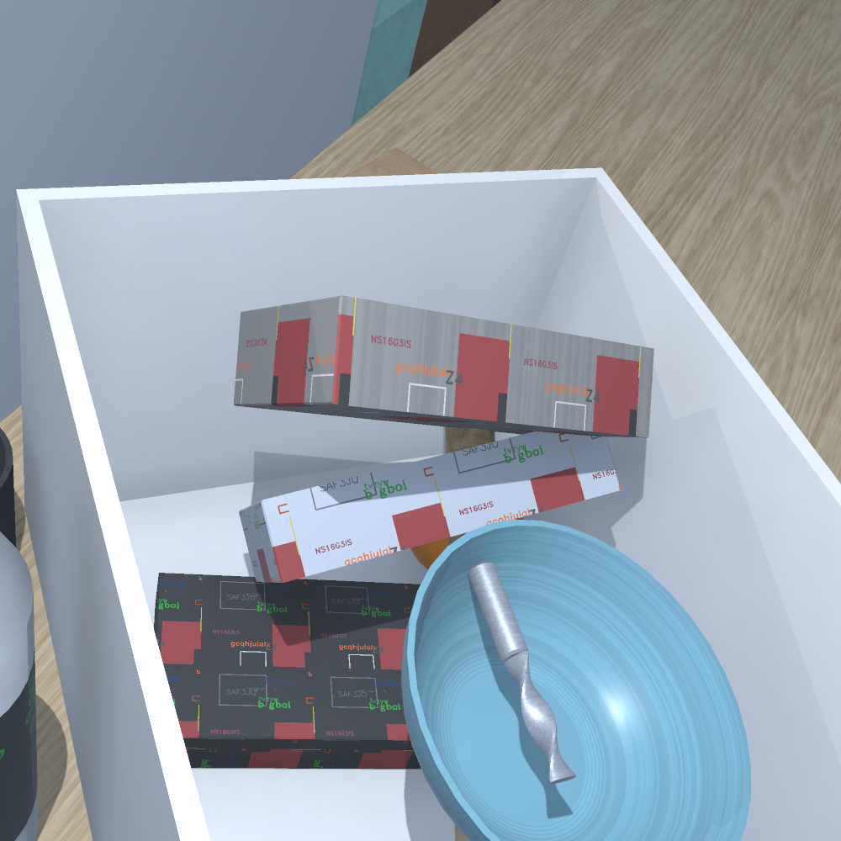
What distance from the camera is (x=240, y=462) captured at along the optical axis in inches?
26.70

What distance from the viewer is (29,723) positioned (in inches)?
17.35

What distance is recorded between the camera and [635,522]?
0.615 metres

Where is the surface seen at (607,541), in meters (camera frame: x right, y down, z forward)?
(0.104, 0.067, 0.643)

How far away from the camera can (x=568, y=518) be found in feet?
2.226

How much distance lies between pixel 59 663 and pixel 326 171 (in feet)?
1.638

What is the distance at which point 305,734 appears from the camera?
0.556 m

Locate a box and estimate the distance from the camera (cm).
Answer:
(439, 370), 46.4 cm

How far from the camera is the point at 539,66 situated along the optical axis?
1.149 meters

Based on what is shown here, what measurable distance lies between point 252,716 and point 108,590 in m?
0.190

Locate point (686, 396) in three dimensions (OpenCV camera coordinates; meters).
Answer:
(0.130, -0.012, 0.562)

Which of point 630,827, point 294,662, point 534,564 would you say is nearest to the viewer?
point 630,827

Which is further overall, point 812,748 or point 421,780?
point 421,780

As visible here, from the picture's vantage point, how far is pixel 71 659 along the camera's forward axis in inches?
20.50

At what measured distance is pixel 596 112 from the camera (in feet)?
3.645

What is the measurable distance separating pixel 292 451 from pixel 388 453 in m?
0.068

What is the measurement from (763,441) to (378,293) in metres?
0.216

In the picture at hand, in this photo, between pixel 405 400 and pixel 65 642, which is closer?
pixel 405 400
